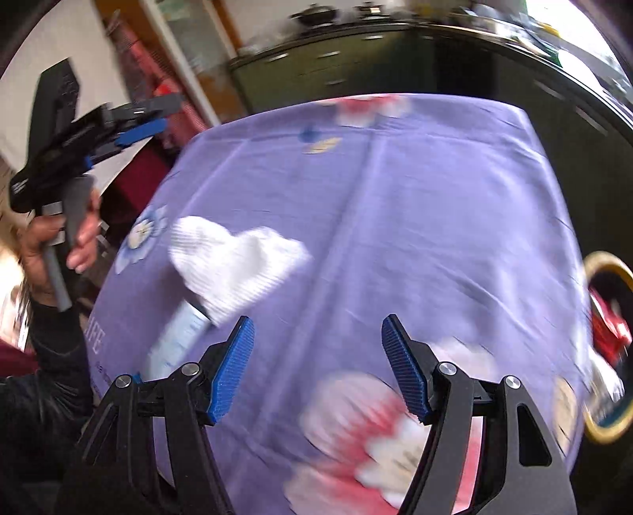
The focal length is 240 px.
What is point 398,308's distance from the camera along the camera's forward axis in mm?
152

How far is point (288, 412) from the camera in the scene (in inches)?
5.26

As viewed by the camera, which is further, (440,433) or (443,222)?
(443,222)

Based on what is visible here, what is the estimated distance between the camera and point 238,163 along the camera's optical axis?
0.33m

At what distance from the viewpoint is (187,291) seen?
0.22 metres

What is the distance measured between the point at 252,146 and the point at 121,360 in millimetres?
350

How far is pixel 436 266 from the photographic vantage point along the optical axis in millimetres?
160

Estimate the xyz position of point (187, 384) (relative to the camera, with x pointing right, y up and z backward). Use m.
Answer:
(-0.041, -0.040, -0.064)

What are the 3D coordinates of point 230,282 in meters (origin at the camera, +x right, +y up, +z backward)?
(-0.063, -0.016, -0.175)

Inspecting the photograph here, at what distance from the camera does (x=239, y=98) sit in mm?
1372

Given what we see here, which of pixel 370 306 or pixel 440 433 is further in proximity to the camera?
pixel 370 306

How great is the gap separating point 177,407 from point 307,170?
260 millimetres

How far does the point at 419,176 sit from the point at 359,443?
0.23 metres

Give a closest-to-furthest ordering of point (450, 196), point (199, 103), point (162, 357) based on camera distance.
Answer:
point (162, 357)
point (450, 196)
point (199, 103)

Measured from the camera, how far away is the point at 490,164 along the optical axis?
0.20 metres

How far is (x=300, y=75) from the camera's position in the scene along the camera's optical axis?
4.248 feet

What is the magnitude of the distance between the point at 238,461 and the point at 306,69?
1.82m

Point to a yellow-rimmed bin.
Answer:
(607, 349)
